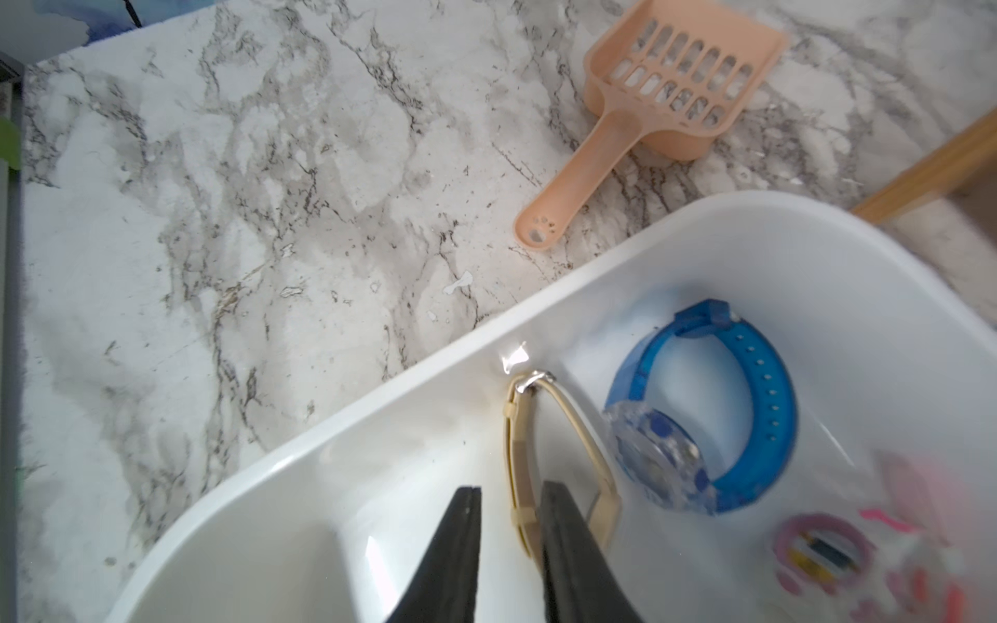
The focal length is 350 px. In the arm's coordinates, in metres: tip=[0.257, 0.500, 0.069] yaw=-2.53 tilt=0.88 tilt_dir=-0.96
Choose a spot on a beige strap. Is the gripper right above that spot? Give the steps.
Beige strap: at (522, 486)
Where the gripper would land: (501, 497)
Gap right in the picture: about 0.008 m
Gap up in the picture: about 0.004 m
Picture right, in the arm's axes = (cos(yaw), sin(yaw)) = (cos(-2.53), sin(-2.53)) = (-0.819, -0.574)
Picture up, in the arm's axes = (-sin(yaw), cos(yaw)) = (0.574, -0.819)
Move = gap right * picture right + gap up * picture up = 0.008 * (-0.819, -0.574) + 0.004 * (0.574, -0.819) = (-0.004, -0.008) m
New position = tip + move = (0.257, 0.500) + (-0.004, -0.008) = (0.253, 0.492) m
Distance to move = sqrt((-0.004)^2 + (-0.008)^2) = 0.009 m
Lined up (within 0.02 m)? 0.009 < 0.02, so yes
